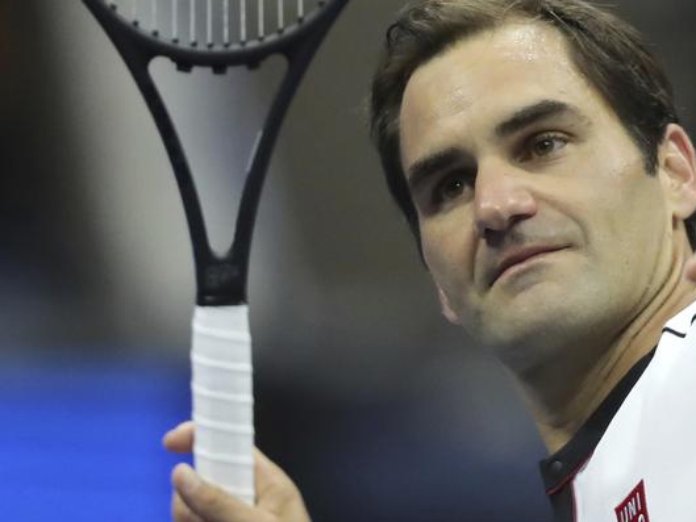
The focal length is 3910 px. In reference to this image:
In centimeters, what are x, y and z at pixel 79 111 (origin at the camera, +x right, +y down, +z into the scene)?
(-74, -42, 1087)

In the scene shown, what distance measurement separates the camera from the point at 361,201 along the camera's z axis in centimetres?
1091

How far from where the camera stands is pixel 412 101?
7382 mm

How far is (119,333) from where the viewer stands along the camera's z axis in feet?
33.2

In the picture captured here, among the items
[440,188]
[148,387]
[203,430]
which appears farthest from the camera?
[148,387]

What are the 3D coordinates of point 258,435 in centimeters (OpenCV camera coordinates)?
(-23, 45, 996)

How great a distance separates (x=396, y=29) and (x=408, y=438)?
2.32 m

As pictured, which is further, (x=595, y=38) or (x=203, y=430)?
(x=595, y=38)

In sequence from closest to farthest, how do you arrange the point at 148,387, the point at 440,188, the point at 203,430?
1. the point at 203,430
2. the point at 440,188
3. the point at 148,387

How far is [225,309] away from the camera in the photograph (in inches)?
237

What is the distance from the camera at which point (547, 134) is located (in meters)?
6.94

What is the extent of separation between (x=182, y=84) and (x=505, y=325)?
4001 millimetres

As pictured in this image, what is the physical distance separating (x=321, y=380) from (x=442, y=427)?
1.12ft

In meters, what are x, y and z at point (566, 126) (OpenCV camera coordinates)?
(0.39, -0.24, 6.93)

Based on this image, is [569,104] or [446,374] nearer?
[569,104]

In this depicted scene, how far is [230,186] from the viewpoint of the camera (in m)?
10.3

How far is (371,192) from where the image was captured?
431 inches

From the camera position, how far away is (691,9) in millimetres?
10832

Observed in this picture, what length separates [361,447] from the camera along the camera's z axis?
32.8 feet

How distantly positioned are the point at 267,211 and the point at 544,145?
12.4 feet

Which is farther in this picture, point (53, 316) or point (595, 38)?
point (53, 316)

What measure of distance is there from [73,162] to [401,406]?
129 cm

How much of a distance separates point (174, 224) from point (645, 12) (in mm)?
1425
